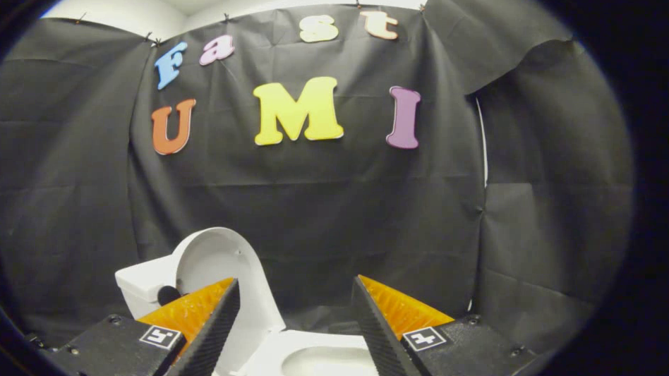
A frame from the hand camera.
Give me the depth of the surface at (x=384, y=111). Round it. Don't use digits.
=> Ninety-two centimetres.
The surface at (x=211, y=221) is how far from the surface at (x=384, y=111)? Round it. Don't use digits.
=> One hundred centimetres.
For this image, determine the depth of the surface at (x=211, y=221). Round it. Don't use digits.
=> Ninety-nine centimetres.
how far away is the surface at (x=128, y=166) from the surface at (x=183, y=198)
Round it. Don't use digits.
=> Fifty-three centimetres.
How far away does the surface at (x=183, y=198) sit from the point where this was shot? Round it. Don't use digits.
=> Ninety-nine centimetres.
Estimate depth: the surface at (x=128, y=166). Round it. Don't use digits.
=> Ninety-six centimetres.
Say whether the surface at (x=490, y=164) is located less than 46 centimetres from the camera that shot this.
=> No.
